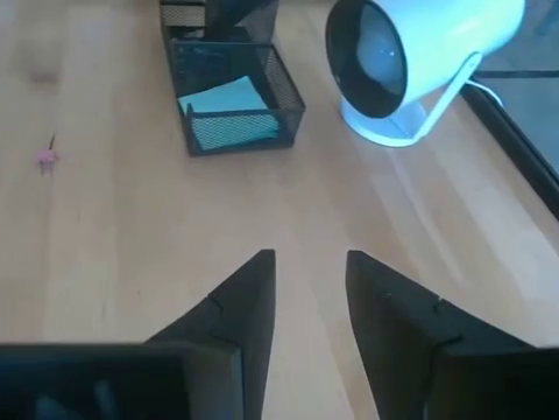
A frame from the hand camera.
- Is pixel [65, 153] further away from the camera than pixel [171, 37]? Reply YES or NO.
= NO
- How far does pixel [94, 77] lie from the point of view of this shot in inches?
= 14.9
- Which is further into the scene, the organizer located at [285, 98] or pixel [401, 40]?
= organizer located at [285, 98]
